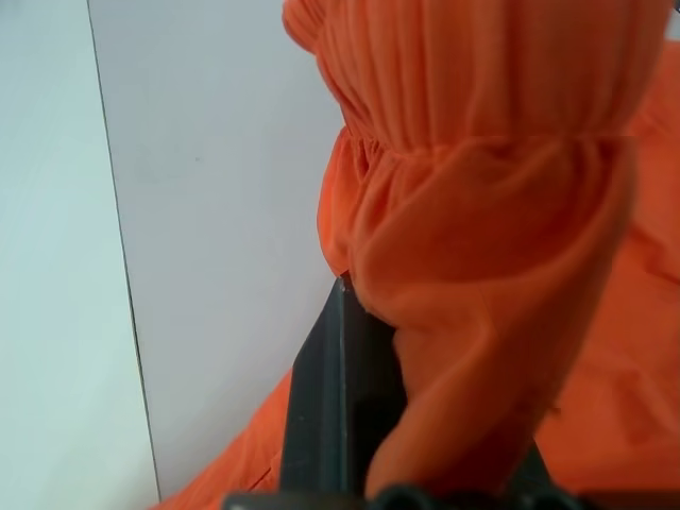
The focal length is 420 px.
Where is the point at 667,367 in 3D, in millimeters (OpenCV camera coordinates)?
(129, 46, 160)

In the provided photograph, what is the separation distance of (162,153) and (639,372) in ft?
1.063

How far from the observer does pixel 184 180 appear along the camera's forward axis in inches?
11.85

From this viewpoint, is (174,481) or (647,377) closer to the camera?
(647,377)

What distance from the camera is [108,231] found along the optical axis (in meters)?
0.308

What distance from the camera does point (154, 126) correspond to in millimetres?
332

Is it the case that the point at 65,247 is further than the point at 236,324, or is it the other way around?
the point at 65,247

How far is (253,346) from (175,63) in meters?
0.257

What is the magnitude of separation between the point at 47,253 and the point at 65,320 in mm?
64

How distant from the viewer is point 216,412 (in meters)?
0.235

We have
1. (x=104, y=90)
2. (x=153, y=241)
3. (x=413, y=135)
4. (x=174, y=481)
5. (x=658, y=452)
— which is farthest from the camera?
(x=104, y=90)

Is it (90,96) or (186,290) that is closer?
(186,290)

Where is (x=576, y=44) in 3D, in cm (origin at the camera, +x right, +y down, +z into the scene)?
(4.0, -3.5, 6.9)

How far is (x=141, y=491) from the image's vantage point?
23.3 centimetres

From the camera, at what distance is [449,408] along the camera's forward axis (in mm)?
64

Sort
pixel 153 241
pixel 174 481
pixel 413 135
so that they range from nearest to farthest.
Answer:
pixel 413 135 → pixel 174 481 → pixel 153 241

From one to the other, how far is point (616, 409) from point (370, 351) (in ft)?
0.488

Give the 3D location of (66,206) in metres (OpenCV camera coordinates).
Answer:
(-0.219, -0.036, 0.331)

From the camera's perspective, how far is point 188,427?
23.7cm

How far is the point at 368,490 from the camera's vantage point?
62 millimetres

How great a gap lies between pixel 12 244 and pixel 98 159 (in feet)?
0.326

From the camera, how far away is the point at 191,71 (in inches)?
13.37

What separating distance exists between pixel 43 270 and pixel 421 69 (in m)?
0.350
